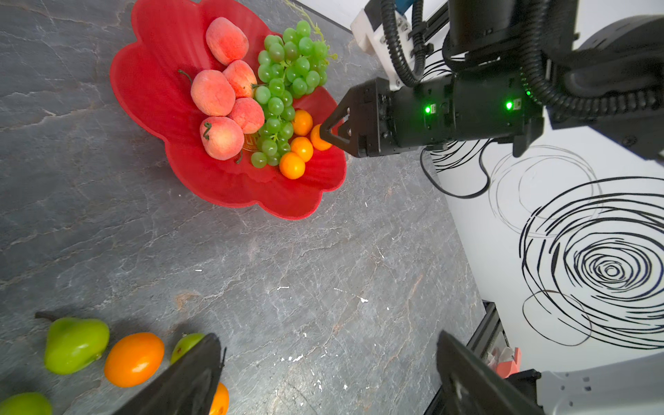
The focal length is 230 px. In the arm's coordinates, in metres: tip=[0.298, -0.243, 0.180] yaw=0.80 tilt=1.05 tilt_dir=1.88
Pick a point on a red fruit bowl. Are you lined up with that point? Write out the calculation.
Red fruit bowl: pixel (169, 23)
Going straight down, the gripper lands at: (214, 327)
Offset right in the image ≈ -0.099 m
Offset up in the image ≈ 0.257 m
Image right, in the arm's axes = (cos(yaw), sin(yaw)) = (cos(0.80), sin(0.80)) = (0.697, 0.717)
Image up, in the arm's axes = (-sin(yaw), cos(yaw)) = (-0.717, 0.697)
Move = offset right × image right + offset up × image up = -0.099 × (0.697, 0.717) + 0.257 × (-0.717, 0.697) = (-0.253, 0.108) m
New position = tip + move = (0.298, -0.243) + (-0.253, 0.108) = (0.045, -0.135) m
Length of the move = √((-0.253)² + 0.108²) = 0.275 m
Lined up (within 0.02 m)? 0.275 ≥ 0.02, so no
